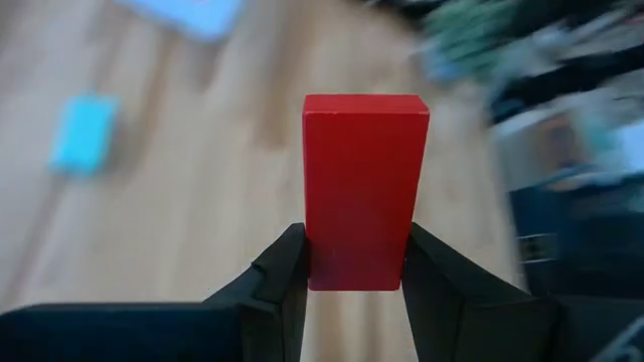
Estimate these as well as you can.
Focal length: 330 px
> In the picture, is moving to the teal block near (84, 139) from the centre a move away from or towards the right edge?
away from
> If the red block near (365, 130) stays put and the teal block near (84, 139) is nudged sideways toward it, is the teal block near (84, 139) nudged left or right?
right
